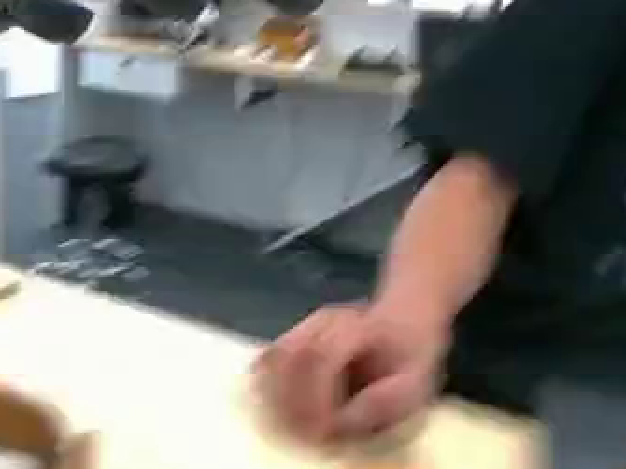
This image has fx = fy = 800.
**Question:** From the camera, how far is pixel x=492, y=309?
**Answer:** 0.755 metres

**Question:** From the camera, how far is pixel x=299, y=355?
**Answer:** 0.467 metres

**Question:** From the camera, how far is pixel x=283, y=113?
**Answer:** 2.328 metres

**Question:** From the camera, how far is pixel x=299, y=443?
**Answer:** 0.458 metres

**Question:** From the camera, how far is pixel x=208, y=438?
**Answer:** 0.449 metres

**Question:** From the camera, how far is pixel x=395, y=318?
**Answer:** 0.532 metres

